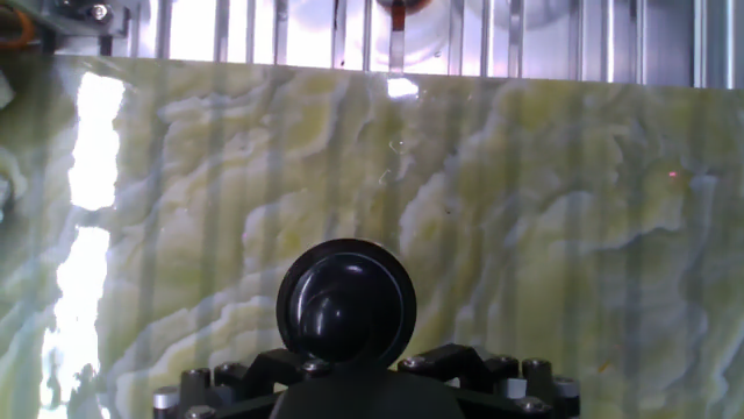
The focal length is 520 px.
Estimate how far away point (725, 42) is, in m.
0.355
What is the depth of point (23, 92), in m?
0.359
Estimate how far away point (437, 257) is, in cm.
34.8
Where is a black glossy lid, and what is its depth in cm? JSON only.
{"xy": [347, 297], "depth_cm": 18.5}
